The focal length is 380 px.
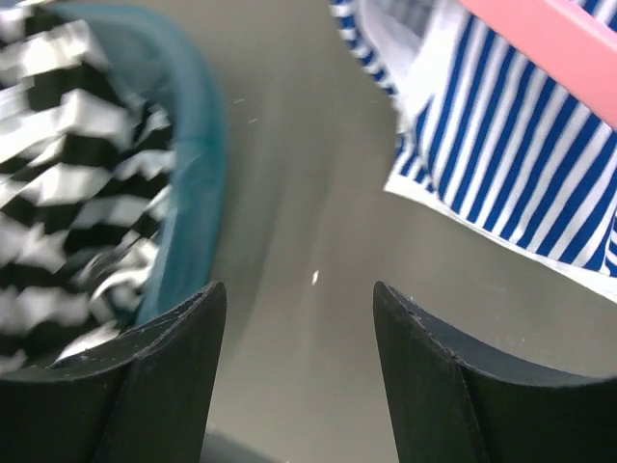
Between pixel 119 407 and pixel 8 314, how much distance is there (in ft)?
0.52

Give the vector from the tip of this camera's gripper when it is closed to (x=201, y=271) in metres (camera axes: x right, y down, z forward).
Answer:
(-0.052, -0.001, 0.049)

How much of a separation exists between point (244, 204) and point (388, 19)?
15.3 centimetres

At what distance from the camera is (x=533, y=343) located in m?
0.21

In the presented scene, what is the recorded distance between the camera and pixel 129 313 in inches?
7.31

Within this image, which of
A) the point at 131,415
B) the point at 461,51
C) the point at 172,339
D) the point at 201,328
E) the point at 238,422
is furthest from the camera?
the point at 238,422

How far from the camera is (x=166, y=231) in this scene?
7.23 inches

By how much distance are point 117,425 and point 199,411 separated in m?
0.05

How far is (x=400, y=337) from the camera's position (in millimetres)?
105

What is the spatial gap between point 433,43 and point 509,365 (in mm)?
138

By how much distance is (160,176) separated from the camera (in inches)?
9.80

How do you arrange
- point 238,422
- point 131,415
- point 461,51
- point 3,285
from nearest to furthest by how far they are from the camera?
point 131,415
point 461,51
point 3,285
point 238,422

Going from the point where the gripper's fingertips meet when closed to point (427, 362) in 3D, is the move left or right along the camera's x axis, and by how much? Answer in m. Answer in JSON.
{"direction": "right", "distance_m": 0.030}

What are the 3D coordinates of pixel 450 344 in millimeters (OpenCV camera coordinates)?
(32, 24, 83)

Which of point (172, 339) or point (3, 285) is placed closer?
point (172, 339)

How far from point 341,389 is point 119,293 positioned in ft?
0.46

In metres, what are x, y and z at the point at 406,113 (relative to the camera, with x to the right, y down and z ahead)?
(0.045, -0.056, 0.173)

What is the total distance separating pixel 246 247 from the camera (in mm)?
264

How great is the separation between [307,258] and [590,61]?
178mm

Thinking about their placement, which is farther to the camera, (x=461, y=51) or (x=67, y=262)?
(x=67, y=262)

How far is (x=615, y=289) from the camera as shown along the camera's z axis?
0.18 m

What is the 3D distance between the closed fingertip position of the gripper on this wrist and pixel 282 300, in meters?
0.11

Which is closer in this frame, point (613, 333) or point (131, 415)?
point (131, 415)

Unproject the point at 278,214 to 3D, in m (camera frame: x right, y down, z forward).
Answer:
(-0.021, -0.014, 0.260)

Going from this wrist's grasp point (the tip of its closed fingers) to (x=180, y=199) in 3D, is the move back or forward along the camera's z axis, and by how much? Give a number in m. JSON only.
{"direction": "forward", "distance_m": 0.037}

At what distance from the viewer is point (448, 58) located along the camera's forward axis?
0.16 meters

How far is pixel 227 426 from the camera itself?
252 mm
